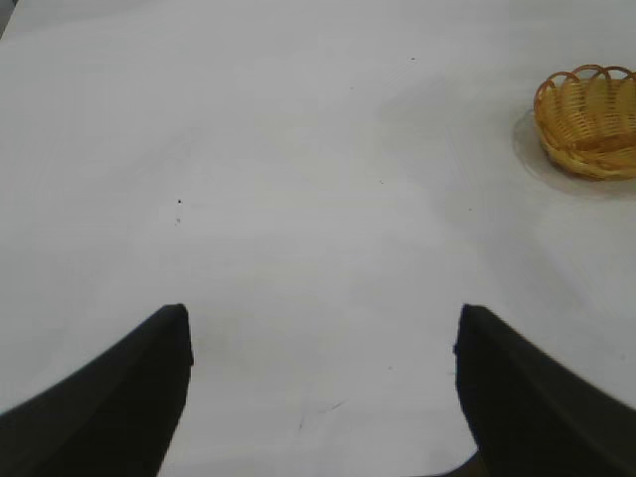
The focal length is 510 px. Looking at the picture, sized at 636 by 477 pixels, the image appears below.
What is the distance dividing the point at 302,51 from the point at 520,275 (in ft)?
1.115

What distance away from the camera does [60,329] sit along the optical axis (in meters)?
0.383

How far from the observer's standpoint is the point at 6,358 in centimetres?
36.9

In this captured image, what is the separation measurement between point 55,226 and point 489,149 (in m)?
0.396

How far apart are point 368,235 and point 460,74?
240 mm

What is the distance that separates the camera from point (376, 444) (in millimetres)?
342

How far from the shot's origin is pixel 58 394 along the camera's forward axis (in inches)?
3.22

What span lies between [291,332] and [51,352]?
0.569 feet

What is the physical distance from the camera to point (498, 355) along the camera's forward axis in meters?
0.098

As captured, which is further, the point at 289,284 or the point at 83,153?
the point at 83,153

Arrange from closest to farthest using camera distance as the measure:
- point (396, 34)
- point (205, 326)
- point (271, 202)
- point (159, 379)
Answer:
1. point (159, 379)
2. point (205, 326)
3. point (271, 202)
4. point (396, 34)

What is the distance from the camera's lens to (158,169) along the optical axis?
473 millimetres

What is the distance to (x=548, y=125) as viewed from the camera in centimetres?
46.8

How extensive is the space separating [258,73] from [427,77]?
0.598 ft

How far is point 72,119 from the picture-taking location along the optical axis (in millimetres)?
505

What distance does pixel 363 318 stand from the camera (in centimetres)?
39.1

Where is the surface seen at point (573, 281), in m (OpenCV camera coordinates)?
(0.198, 0.045, 0.411)

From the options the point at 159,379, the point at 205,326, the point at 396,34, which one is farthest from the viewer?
the point at 396,34

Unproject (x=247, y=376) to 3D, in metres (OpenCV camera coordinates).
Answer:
(-0.054, 0.107, 0.366)

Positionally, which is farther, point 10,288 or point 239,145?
point 239,145

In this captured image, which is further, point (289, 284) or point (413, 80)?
point (413, 80)

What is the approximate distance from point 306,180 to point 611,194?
27.4 centimetres

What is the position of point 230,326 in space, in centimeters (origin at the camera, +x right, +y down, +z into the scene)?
(-7.1, 7.6, 38.7)
